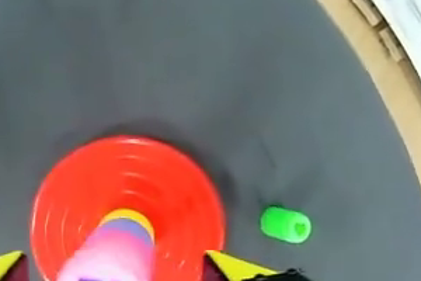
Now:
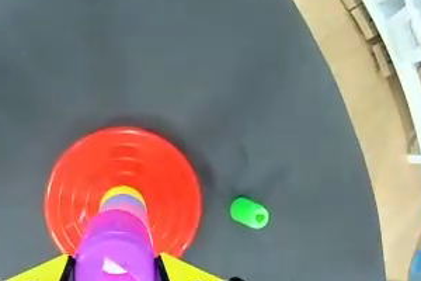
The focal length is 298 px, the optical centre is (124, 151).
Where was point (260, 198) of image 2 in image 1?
[296, 206]
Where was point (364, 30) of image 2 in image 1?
[368, 16]
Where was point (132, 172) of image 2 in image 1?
[134, 188]
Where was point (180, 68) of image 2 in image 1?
[180, 60]
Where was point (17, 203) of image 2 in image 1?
[4, 237]
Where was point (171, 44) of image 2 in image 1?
[167, 34]
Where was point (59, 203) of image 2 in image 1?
[47, 229]
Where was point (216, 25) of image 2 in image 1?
[216, 9]
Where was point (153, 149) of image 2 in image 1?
[158, 158]
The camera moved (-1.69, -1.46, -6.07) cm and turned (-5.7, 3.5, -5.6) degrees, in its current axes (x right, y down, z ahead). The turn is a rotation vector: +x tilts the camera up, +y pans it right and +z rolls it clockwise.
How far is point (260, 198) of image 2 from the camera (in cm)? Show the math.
Match in image 1: (296, 206)
Lens distortion: too large to triangulate
Depth by eye ≈ 33.2 cm
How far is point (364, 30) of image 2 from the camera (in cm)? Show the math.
Match in image 1: (368, 16)
Lens distortion: too large to triangulate
Depth by eye ≈ 100.5 cm
